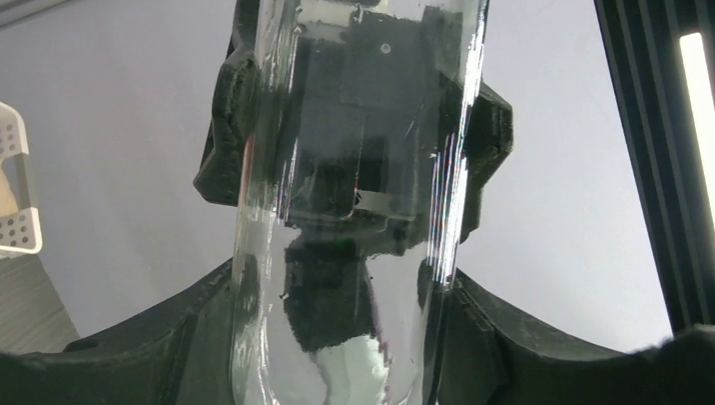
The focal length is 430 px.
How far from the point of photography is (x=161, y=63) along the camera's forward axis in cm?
63.1

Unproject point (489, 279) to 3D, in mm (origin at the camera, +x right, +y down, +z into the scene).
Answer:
(215, 126, 710)

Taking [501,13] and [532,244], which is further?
[532,244]

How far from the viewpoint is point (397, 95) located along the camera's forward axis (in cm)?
11.0

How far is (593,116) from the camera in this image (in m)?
0.687

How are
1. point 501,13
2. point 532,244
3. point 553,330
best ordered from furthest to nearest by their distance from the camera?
1. point 532,244
2. point 501,13
3. point 553,330

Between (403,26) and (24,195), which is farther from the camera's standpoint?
(24,195)

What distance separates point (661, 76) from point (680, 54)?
0.407 feet

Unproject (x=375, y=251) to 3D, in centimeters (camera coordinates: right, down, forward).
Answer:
(0.4, 1.2, 10.7)

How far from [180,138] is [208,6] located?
0.197 meters

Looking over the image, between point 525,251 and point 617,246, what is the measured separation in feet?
0.506

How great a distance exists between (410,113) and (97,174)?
68.4cm

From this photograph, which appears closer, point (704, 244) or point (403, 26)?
point (403, 26)

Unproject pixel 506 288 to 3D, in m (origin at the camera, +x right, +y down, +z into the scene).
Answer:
(0.244, 0.142, 0.714)

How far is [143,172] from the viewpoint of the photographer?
0.657 metres

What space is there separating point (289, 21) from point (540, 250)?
2.252 ft

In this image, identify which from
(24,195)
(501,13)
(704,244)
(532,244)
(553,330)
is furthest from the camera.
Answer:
(704,244)

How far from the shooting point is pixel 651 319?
29.17 inches

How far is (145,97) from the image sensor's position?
25.10 inches

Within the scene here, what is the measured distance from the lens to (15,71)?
617mm

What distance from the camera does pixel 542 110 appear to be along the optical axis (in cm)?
68.1

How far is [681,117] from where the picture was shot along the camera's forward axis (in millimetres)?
1989
